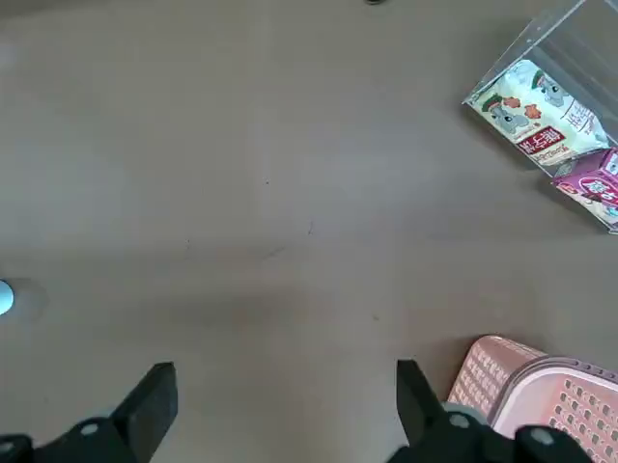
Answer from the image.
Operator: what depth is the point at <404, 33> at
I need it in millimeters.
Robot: 568
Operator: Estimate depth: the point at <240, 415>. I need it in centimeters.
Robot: 62.2
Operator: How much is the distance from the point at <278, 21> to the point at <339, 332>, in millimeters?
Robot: 496
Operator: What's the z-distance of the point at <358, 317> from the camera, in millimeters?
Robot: 607
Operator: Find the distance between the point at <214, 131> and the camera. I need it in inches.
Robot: 22.9
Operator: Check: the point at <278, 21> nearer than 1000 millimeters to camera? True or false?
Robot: True.
